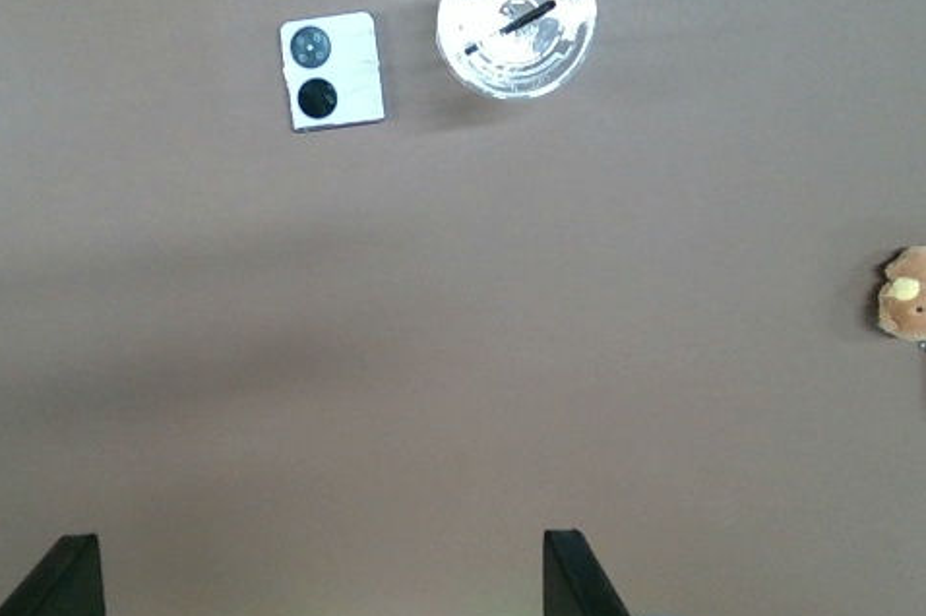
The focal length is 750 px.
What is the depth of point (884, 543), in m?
0.684
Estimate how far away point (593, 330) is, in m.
0.647
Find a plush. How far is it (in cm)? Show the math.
Location: (921, 299)
Opposite edges: (918, 340), (925, 246)
Apparent span = sqrt((925 - 918)^2 + (340 - 246)^2) = 94 px
Actual span ≈ 7.9 cm
Depth = focal length * actual span / apparent span = 750 * 7.9 / 94 = 63.0 cm
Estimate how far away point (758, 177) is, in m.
0.615
